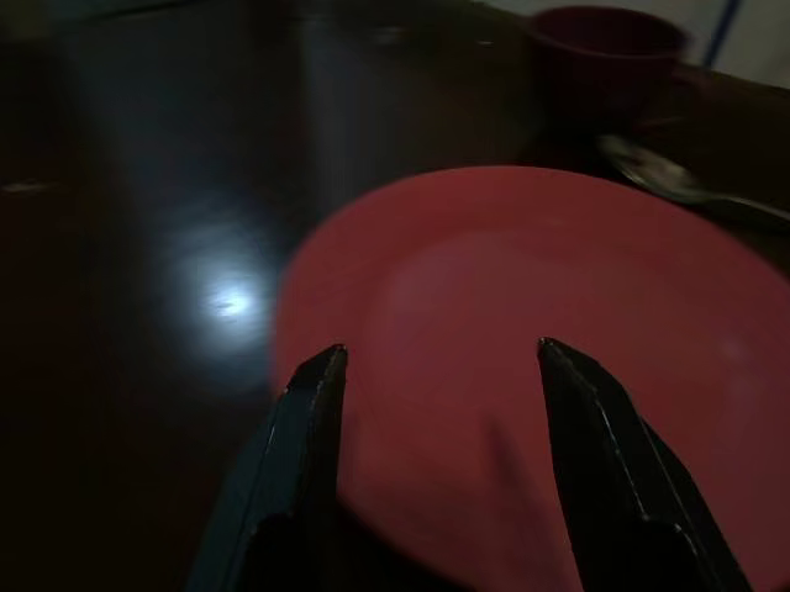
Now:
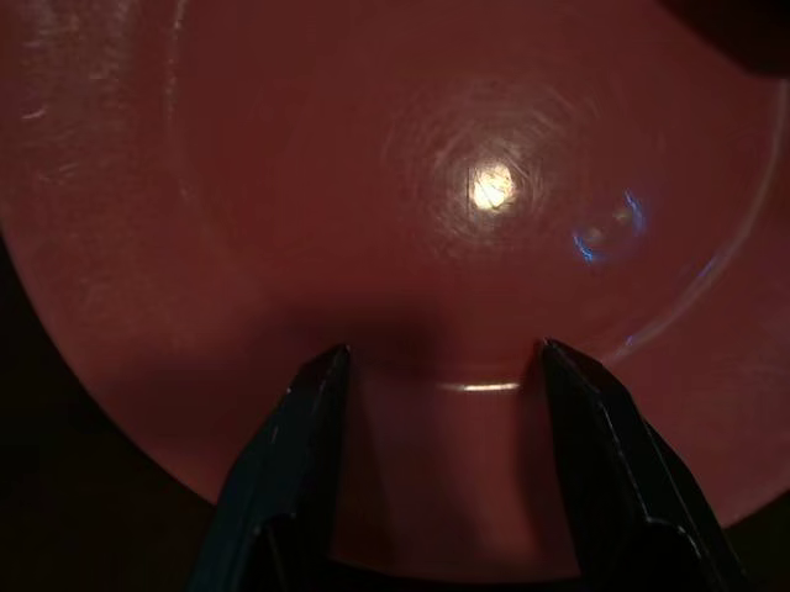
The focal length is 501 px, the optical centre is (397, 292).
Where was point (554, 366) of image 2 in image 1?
on the gripper
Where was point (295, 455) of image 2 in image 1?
on the gripper
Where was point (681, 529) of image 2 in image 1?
on the gripper
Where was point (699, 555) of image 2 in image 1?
on the gripper
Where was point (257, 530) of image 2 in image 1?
on the gripper
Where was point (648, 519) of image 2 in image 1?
on the gripper
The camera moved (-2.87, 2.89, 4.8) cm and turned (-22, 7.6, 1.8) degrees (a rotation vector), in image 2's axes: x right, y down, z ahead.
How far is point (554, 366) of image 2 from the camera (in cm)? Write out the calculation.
Same point in image 1: it moves with the camera, so can't triangulate
Depth by eye ≈ 9.8 cm
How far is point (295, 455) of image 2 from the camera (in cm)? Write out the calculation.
Same point in image 1: it moves with the camera, so can't triangulate
Depth by eye ≈ 7.4 cm
